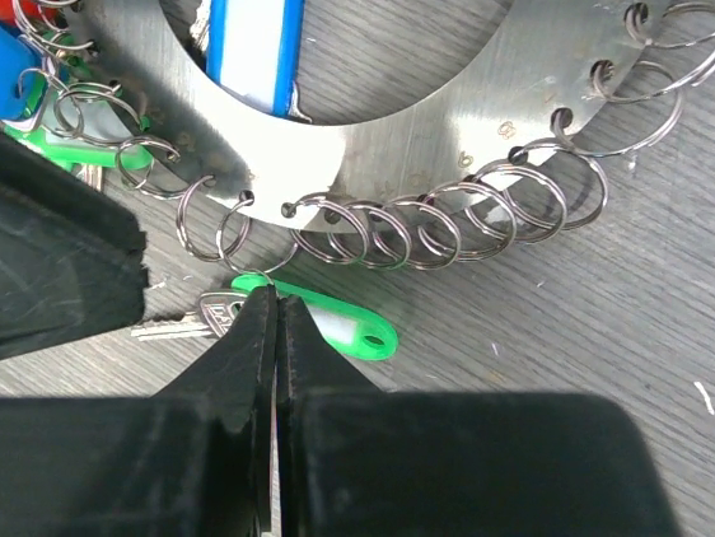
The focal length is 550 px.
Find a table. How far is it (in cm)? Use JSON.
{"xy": [646, 284], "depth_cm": 12.6}
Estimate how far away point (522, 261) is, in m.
0.133
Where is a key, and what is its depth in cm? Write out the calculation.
Position in the image: (252, 22)
Opposite edges: (208, 16), (302, 24)
Span in pixels = √((302 − 208)² + (24 − 16)²) = 94 px
Physical span ≈ 2.3 cm
Depth = focal length × physical span / span in pixels = 550 × 2.3 / 94 = 13.5 cm
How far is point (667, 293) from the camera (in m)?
0.125
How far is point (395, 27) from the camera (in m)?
0.124
